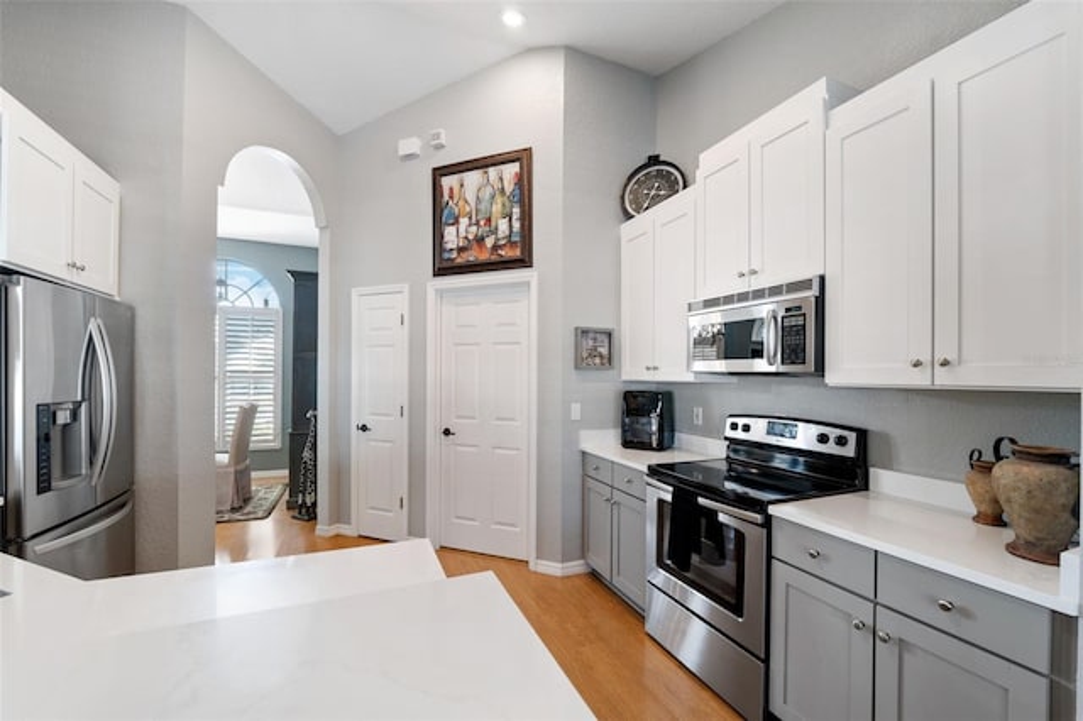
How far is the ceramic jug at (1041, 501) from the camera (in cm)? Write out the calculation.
Edge pixels: (1035, 445), (1035, 562)
True span ~ 31.9 cm
Span in pixels = 562 - 445 = 117 px
Focal length ~ 500 px
Distance = focal length * true span / span in pixels = 500 * 31.9 / 117 = 136.3 cm
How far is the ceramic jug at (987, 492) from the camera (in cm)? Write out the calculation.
Edge pixels: (975, 448), (988, 526)
True span ~ 26.6 cm
Span in pixels = sqrt((988 - 975)**2 + (526 - 448)**2) = 79 px
Distance = focal length * true span / span in pixels = 500 * 26.6 / 79 = 168.4 cm
